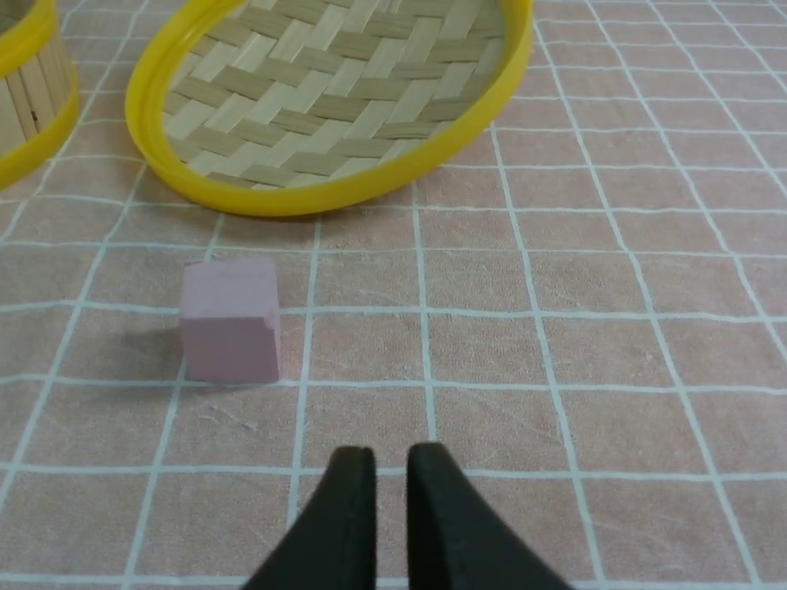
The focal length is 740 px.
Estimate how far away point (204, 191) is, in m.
0.367
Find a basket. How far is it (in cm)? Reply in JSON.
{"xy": [307, 99], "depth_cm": 42.8}
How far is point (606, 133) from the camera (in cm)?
43.6
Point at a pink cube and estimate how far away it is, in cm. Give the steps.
Location: (231, 306)
Edge pixels: (227, 260), (232, 383)
Span in pixels = sqrt((232 - 227)^2 + (383 - 260)^2) = 123 px
True span ≈ 4.8 cm
Depth = focal length * true span / span in pixels = 740 * 4.8 / 123 = 28.9 cm
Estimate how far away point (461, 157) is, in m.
0.417
